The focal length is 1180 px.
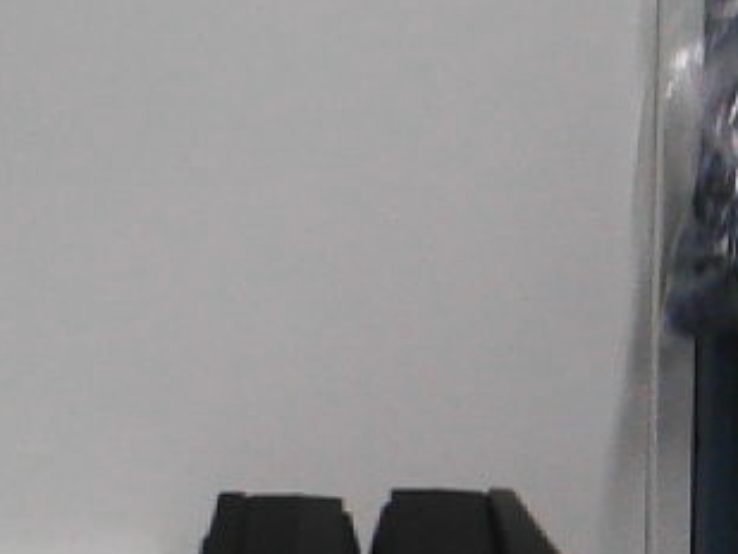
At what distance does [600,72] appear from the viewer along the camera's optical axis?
29.02 inches

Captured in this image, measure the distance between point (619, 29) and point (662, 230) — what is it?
0.128m

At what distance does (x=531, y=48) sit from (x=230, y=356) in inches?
10.69

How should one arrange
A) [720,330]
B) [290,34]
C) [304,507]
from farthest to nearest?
1. [290,34]
2. [720,330]
3. [304,507]

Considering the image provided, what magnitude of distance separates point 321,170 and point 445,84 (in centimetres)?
9.4

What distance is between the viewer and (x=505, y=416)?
30.04 inches

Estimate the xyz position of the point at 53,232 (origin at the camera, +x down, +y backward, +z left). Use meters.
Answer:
(-0.028, -0.743, 0.198)

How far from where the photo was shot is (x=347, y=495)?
777 millimetres

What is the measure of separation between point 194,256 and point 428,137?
6.53 inches

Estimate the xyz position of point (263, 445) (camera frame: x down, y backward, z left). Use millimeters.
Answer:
(109, -763, 68)

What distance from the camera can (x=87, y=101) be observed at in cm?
73.3

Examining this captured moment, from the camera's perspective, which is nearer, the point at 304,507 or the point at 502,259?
the point at 304,507

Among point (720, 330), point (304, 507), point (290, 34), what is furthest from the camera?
point (290, 34)

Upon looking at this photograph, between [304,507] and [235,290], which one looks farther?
[235,290]

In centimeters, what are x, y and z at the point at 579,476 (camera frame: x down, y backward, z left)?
(13.0, -76.9, -13.6)

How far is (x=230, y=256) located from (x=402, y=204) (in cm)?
11.4

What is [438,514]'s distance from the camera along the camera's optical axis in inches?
4.38

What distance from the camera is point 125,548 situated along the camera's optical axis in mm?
771

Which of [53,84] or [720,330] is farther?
[53,84]

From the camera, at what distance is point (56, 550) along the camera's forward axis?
2.529 feet

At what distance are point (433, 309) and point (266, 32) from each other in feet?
0.667

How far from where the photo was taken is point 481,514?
11.3 centimetres

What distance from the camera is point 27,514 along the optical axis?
0.767 metres
